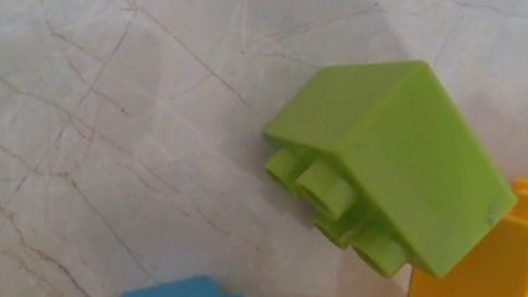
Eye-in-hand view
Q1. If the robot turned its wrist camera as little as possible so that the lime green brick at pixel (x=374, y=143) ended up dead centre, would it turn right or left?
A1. right

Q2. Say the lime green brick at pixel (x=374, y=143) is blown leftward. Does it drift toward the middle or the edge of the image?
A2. the middle

